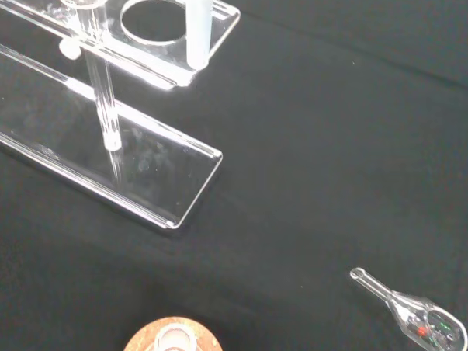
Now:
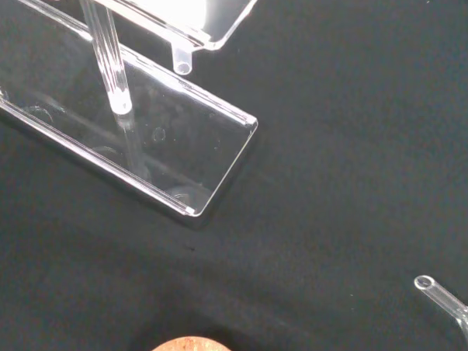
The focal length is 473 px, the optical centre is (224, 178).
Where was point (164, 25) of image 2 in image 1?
[150, 71]
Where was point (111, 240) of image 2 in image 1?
[105, 248]
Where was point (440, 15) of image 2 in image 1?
[364, 74]
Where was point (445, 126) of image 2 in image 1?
[370, 156]
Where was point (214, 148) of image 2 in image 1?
[188, 176]
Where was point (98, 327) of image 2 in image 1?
[95, 317]
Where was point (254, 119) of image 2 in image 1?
[220, 153]
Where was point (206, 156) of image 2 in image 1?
[182, 182]
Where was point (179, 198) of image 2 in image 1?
[160, 214]
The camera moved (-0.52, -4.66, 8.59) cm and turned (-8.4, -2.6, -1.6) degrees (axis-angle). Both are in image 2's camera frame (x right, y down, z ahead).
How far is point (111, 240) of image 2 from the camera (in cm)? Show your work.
Match in image 1: (105, 248)
Lens distortion: small
With the camera's turn undone = (105, 248) rotated by (8.4, 2.6, 1.6) degrees = (128, 175)
Disparity in y = 175 − 240 = -65 px
Pixels from centre = 175 − 178 = -3 px
Depth = (focal length × move down − pixels from centre × move ahead) / disparity = (473 × (-4.66) − (-3) × 8.59) / (-65) = (-2204.18 − (-25.77)) / (-65) = -2178.41 / (-65) = 33.5 cm
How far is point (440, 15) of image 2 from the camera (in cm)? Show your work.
Match in image 1: (364, 74)
Lens distortion: small
With the camera's turn undone = (364, 74) rotated by (8.4, 2.6, 1.6) degrees = (399, 1)
Disparity in x = 399 − 440 = -41 px
Pixels from centre = 399 − 224 = 175 px
Depth = (focal length × move right − pixels from centre × move ahead) / disparity = (473 × (-0.52) − 175 × 8.59) / (-41) = (-245.96 − 1503.25) / (-41) = -1749.21 / (-41) = 42.7 cm
